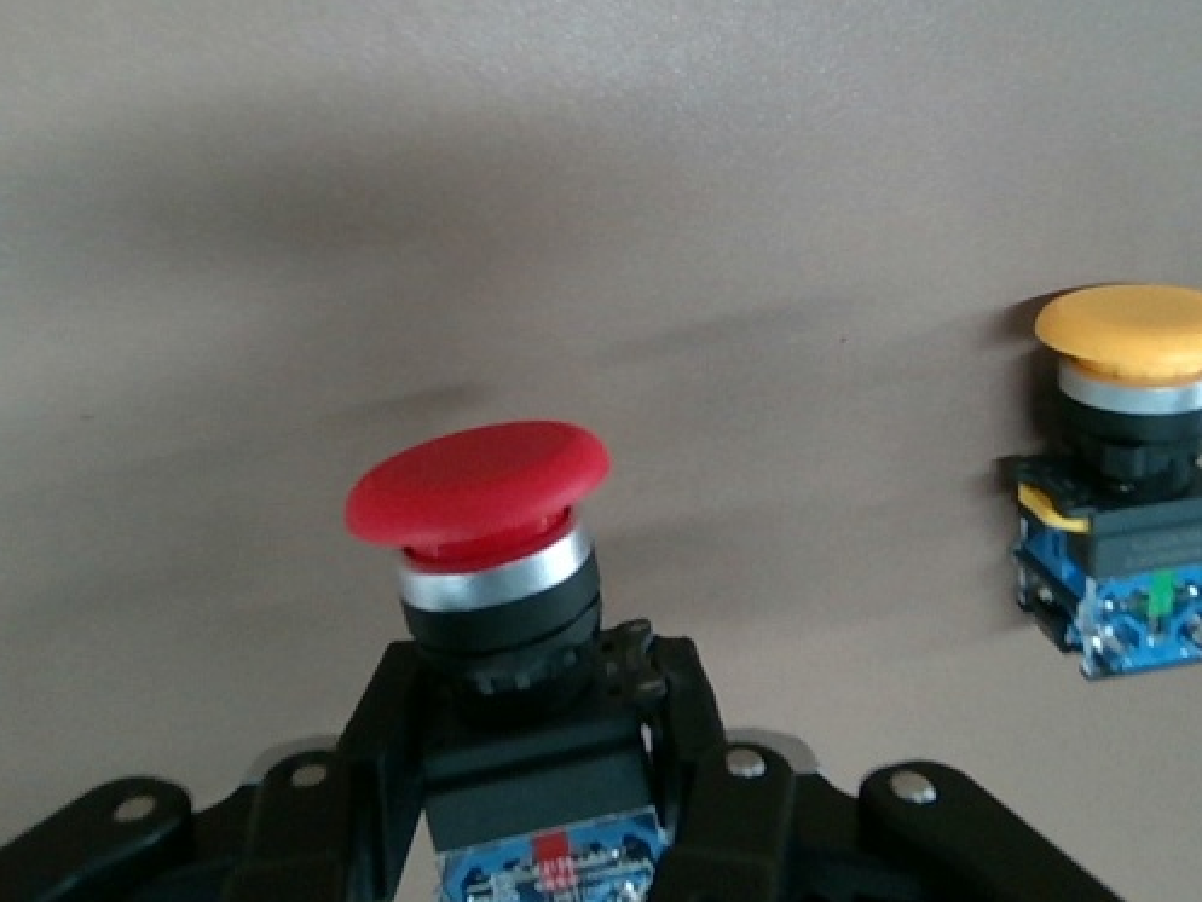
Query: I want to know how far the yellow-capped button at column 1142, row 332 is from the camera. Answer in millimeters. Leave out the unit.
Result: 174
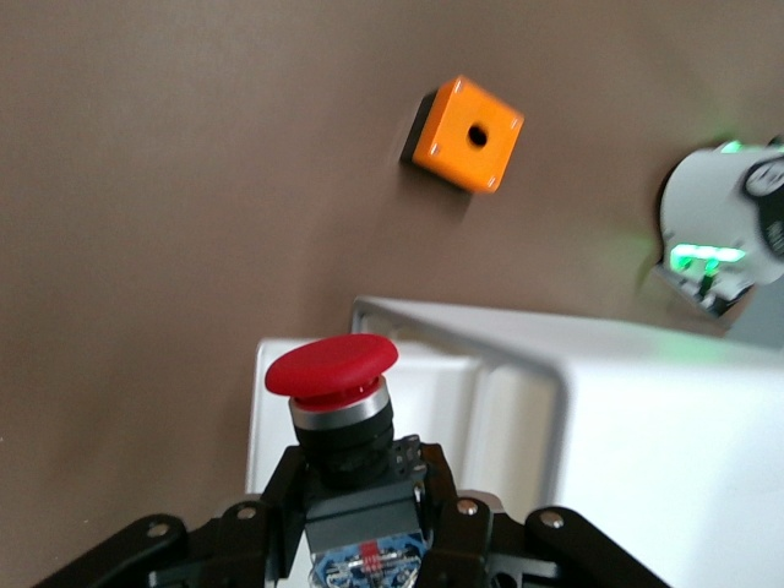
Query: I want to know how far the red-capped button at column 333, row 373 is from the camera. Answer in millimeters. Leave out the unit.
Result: 132
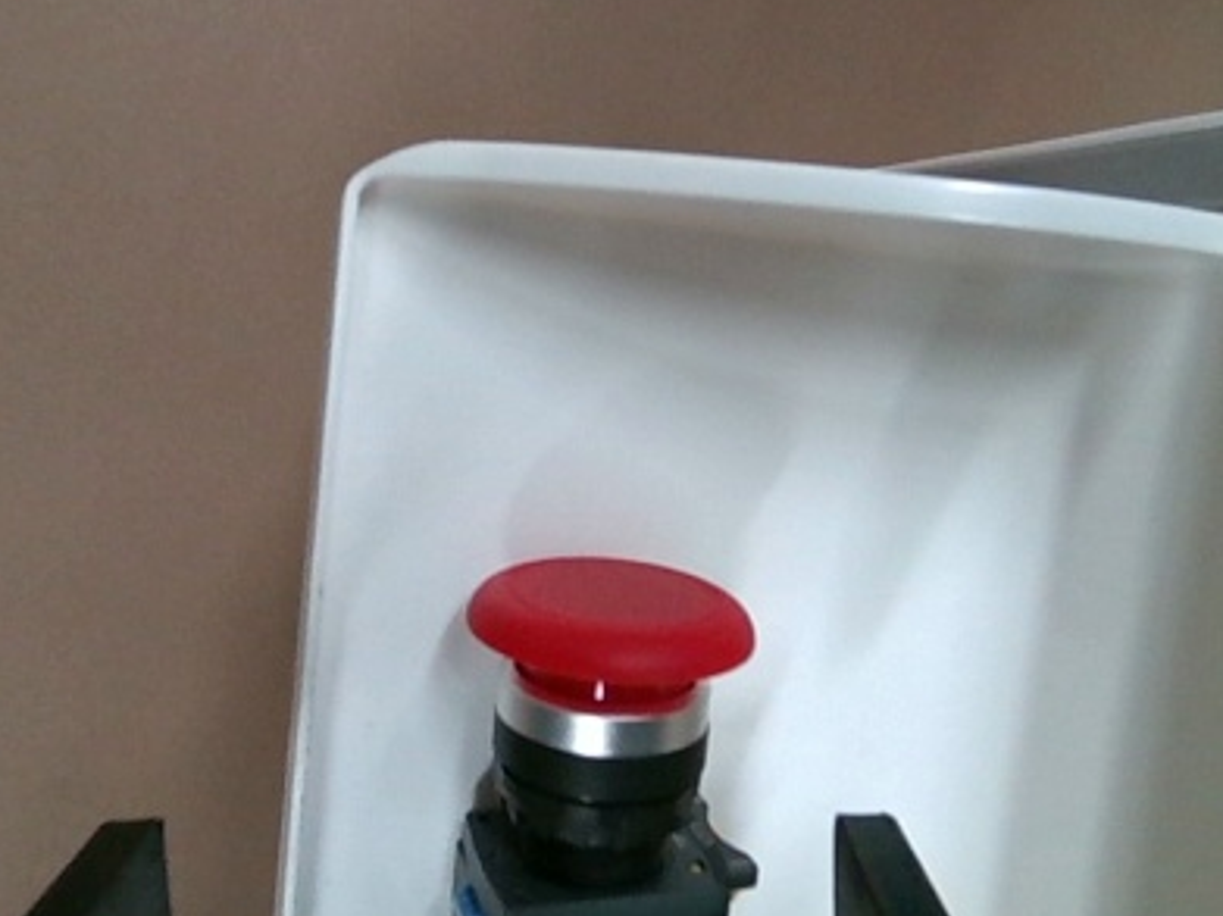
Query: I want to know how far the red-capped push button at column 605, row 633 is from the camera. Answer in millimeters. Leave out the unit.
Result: 154
